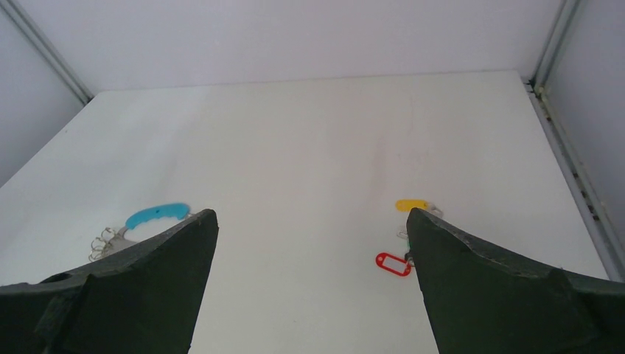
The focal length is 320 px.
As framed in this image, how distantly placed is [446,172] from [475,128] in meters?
0.12

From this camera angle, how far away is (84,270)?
0.261 ft

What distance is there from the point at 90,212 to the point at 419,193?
0.60 m

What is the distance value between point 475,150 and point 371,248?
26.0cm

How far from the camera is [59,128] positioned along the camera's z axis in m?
0.87

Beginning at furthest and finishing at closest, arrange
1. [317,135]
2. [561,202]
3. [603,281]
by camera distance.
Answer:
[317,135], [561,202], [603,281]

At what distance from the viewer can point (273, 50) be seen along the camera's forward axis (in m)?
0.72

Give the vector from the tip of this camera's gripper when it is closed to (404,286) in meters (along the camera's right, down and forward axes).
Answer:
(0.118, 0.125, 0.263)

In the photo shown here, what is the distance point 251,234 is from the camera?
503 millimetres

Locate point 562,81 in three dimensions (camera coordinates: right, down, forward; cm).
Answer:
(47.1, -18.3, 59.7)

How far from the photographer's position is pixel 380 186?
0.53m

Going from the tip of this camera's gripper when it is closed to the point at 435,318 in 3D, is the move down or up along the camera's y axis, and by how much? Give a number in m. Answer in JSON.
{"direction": "down", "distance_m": 0.035}

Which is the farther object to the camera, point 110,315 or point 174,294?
point 174,294

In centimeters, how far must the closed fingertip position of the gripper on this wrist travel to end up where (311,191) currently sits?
39.1

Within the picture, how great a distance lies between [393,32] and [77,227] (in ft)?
2.34

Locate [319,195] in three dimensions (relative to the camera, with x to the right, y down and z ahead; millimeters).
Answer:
(7, 31, 531)

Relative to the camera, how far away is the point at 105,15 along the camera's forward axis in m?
0.72

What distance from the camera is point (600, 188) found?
0.48 metres

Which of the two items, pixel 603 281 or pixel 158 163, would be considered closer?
pixel 603 281

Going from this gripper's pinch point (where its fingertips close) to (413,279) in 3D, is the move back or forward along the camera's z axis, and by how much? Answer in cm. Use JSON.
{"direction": "forward", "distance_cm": 26.8}

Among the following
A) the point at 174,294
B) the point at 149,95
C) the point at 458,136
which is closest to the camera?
the point at 174,294

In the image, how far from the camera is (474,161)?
527 millimetres

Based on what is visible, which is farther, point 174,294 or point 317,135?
point 317,135

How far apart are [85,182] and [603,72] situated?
956 mm

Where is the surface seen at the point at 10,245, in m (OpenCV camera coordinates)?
(-0.550, 0.122, 0.567)

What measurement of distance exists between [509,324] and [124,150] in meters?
0.79

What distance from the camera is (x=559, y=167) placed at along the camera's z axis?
1.645ft
